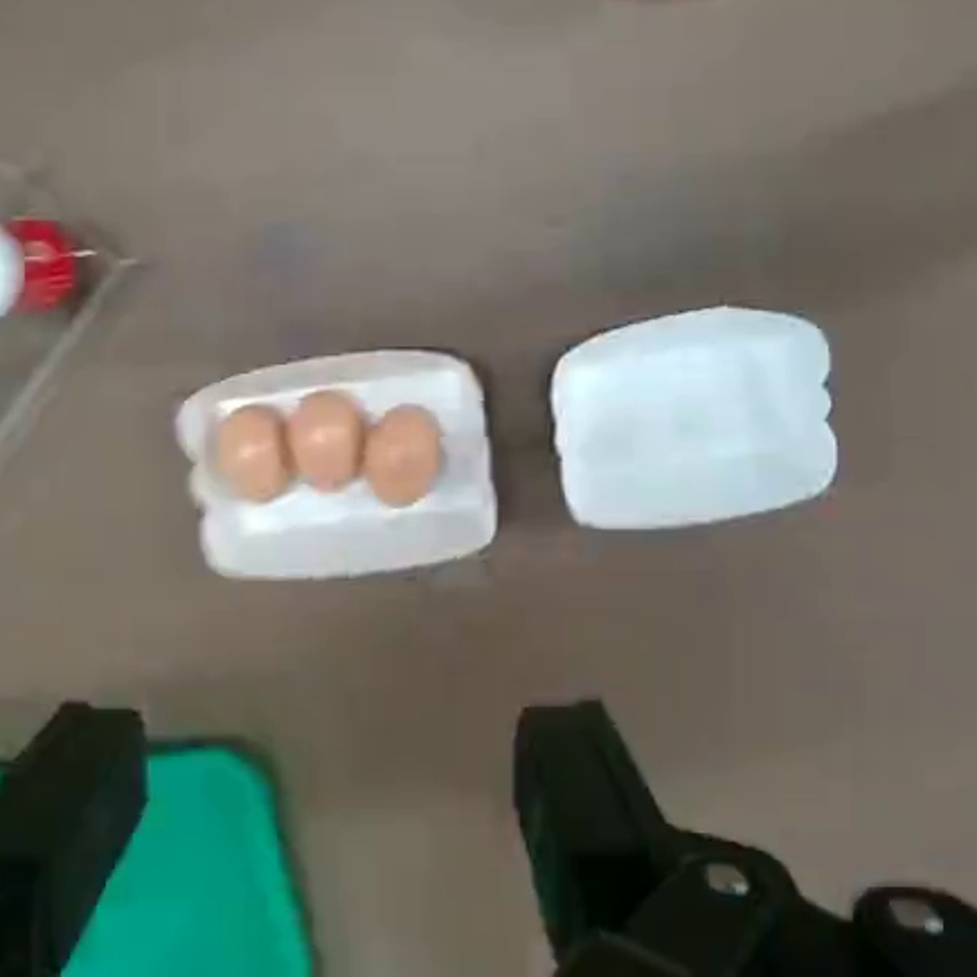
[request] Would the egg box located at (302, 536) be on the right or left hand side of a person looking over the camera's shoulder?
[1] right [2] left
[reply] 2
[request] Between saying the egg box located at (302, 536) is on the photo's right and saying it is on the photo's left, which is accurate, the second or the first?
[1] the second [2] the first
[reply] 1
